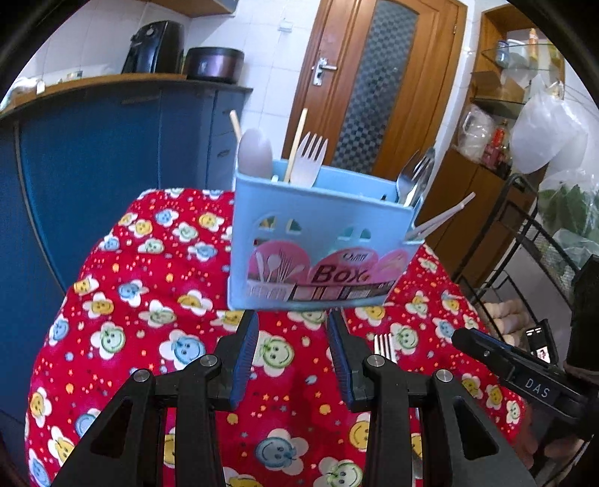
From the camera, how far is the spot at column 291, row 123, in cm? No need to be exact. Answer: approximately 117 cm
which is deeper the spot at column 441, row 304 or the spot at column 302, row 392 Answer: the spot at column 441, row 304
Camera-to-spot at column 324, row 278 range, in cm? No need to be exact. Answer: approximately 20 cm
Please compare the spot at column 231, row 196 and the spot at column 416, row 79 and say which is nearer to the camera. Answer: the spot at column 231, row 196
What's the 3D distance the spot at column 441, row 304 to the spot at column 302, row 392, in cm? No need to be exact. Answer: approximately 23 cm
In the actual world, the spot at column 231, row 196 is how far from the spot at column 324, row 278, in cm? No need to be exact. Answer: approximately 26 cm
Depth estimate for the spot at column 139, row 336, please. Give it in cm. No need to be exact. Answer: approximately 16 cm
